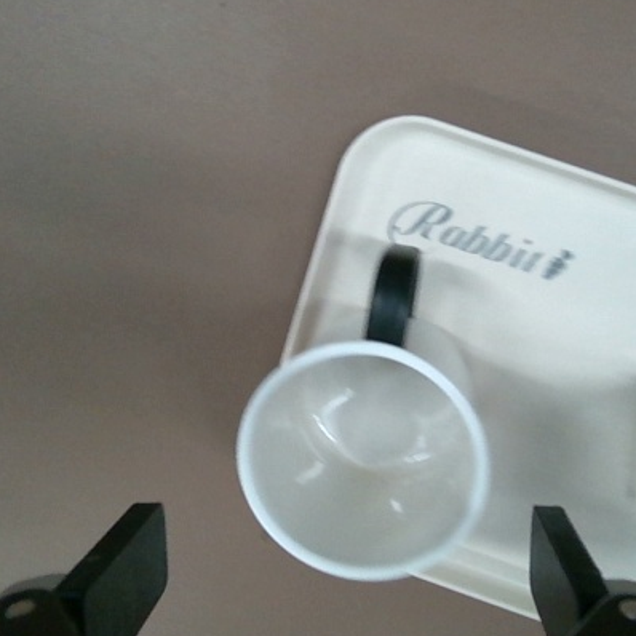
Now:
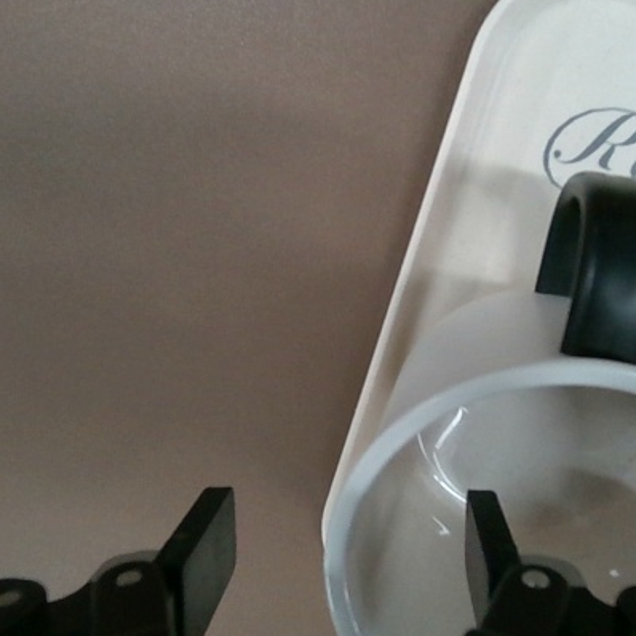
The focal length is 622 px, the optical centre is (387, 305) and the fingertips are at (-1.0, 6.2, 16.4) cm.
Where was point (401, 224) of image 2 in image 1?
[300, 269]
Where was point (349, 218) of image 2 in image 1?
[269, 265]
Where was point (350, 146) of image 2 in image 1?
[269, 220]
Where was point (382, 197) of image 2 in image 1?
[290, 252]
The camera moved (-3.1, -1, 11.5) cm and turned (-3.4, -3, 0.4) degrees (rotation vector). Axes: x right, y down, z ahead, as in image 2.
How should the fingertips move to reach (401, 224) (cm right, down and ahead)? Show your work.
Same point in image 1: (300, 269)
Lens distortion: small
Corrected for the turn = (300, 269) rotated by (3.4, 3, -0.4) degrees = (332, 233)
Disparity in x = 332 − 401 = -69 px
Pixels from centre = 332 − 387 = -55 px
Depth = (focal length × move right − pixels from centre × move ahead) / disparity = (622 × (-3.1) − (-55) × 11.5) / (-69) = (-1928.2 − (-632.5)) / (-69) = -1295.7 / (-69) = 18.8 cm
Right of the camera = (x − centre x) × depth / focal length = (401 − 387) × 18.8 / 622 = 0.4 cm
Down from the camera = (y − centre y) × depth / focal length = (224 − 305) × 18.8 / 622 = -2.4 cm
From the fingertips = (right, down, depth) − fingertips = (0.4, -2.4, 18.8) − (-1.0, 6.2, 16.4) = (1.4, -8.6, 2.4) cm
If I closed now, would that point be between the fingertips? no
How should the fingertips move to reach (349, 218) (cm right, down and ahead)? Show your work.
Same point in image 1: (269, 265)
Lens distortion: small
Corrected for the turn = (269, 265) rotated by (3.4, 3, -0.4) degrees = (301, 229)
Disparity in x = 301 − 349 = -48 px
Pixels from centre = 301 − 387 = -86 px
Depth = (focal length × move right − pixels from centre × move ahead) / disparity = (622 × (-3.1) − (-86) × 11.5) / (-48) = (-1928.2 − (-989)) / (-48) = -939.2 / (-48) = 19.6 cm
Right of the camera = (x − centre x) × depth / focal length = (349 − 387) × 19.6 / 622 = -1.2 cm
Down from the camera = (y − centre y) × depth / focal length = (218 − 305) × 19.6 / 622 = -2.7 cm
From the fingertips = (right, down, depth) − fingertips = (-1.2, -2.7, 19.6) − (-1.0, 6.2, 16.4) = (-0.2, -8.9, 3.2) cm
If I closed now, would that point be between the fingertips? no
